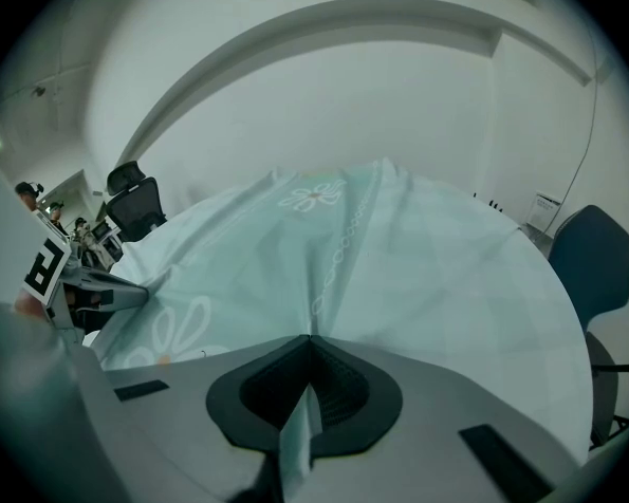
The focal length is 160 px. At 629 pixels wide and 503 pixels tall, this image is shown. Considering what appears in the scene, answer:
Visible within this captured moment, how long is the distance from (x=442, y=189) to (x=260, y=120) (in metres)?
0.97

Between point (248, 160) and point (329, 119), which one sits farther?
point (248, 160)

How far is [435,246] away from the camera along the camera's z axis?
0.15 meters

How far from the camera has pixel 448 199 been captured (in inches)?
9.19

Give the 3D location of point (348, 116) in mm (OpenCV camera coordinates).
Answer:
(162, -662, 645)

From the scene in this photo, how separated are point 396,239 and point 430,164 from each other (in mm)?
835

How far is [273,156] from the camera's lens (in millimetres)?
881

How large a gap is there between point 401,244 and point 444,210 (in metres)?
0.13

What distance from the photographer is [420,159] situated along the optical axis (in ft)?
2.18

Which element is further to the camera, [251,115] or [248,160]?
[248,160]

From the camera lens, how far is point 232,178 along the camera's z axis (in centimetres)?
104.6

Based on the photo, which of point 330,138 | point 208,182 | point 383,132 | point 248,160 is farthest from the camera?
point 208,182

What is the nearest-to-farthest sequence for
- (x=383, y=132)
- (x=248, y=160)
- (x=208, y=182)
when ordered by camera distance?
(x=383, y=132) < (x=248, y=160) < (x=208, y=182)

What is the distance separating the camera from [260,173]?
38.18 inches

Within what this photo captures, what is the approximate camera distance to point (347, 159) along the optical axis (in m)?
0.78

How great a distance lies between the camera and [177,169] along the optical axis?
110.6 centimetres

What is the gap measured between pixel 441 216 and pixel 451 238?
0.05 meters

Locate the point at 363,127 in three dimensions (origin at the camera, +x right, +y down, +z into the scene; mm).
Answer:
(236, -614, 660)

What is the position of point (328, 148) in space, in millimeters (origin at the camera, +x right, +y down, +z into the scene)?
(72, -554, 776)

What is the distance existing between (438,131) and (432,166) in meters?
0.18

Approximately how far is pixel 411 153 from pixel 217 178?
1.30 m

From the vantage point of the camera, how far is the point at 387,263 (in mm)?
146
